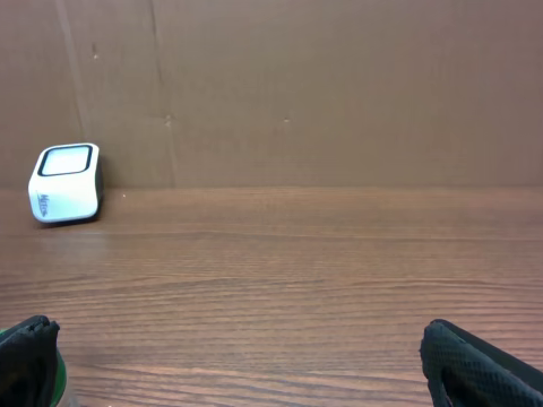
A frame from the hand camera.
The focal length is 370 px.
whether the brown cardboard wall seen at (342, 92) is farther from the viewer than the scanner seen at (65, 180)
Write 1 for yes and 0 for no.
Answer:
1
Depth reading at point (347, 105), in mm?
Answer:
584 millimetres
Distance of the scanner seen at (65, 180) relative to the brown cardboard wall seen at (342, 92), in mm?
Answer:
431 millimetres
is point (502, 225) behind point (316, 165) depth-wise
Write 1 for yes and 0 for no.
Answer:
0
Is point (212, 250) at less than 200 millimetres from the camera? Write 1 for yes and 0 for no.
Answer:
0
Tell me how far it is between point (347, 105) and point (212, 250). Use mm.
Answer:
314 millimetres
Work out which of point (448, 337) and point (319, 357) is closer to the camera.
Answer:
point (448, 337)
